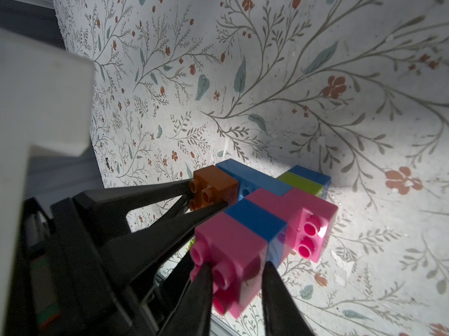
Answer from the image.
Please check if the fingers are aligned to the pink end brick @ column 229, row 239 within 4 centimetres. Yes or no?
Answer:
yes
